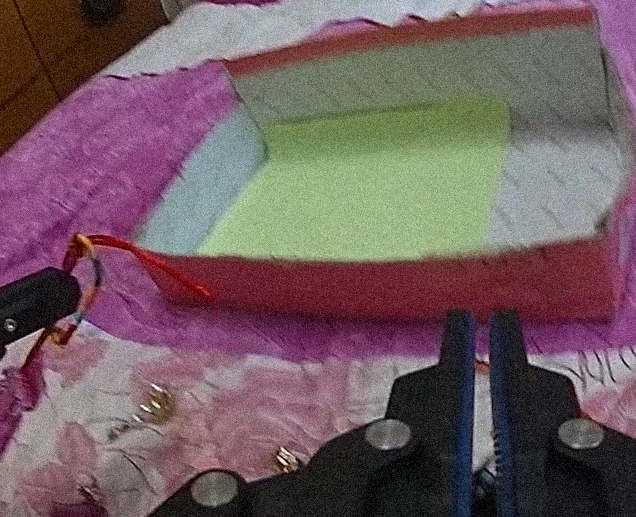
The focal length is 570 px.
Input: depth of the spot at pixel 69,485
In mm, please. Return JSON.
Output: {"answer_mm": 276}
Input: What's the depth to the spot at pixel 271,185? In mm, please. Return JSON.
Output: {"answer_mm": 414}
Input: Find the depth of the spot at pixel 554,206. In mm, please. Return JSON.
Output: {"answer_mm": 281}
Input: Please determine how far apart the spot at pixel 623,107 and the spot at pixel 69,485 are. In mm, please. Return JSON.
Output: {"answer_mm": 365}
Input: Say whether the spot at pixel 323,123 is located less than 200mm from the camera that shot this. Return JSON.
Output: {"answer": false}
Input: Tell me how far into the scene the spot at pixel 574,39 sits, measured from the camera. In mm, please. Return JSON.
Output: {"answer_mm": 278}
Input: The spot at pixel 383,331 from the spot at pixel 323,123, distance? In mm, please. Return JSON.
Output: {"answer_mm": 192}
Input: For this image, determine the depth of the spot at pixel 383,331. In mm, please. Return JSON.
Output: {"answer_mm": 275}
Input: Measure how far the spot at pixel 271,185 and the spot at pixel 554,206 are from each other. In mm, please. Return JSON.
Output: {"answer_mm": 210}
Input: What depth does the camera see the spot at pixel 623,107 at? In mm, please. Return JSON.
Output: {"answer_mm": 254}
